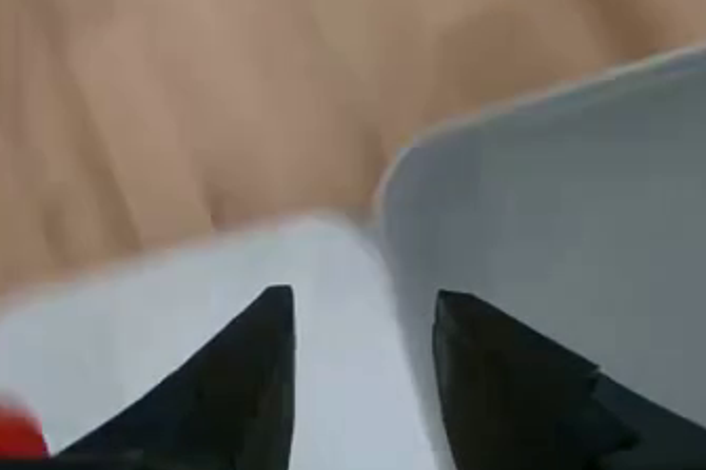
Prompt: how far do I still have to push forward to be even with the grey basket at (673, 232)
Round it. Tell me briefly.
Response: Roughly 18cm.

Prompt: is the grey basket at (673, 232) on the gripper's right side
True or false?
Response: True

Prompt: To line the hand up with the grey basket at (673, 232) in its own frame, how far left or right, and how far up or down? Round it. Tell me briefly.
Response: The gripper should go 15cm to the right and 7cm down.

